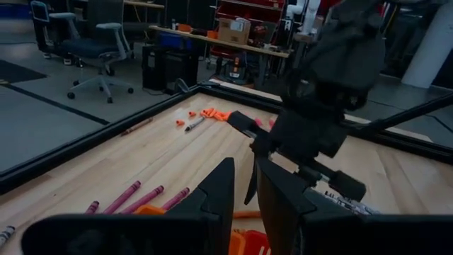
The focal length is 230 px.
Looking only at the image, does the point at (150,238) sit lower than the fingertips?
yes
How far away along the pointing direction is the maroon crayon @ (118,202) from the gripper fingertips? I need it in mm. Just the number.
154
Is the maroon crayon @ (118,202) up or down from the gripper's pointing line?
down
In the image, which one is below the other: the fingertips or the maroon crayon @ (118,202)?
the maroon crayon @ (118,202)
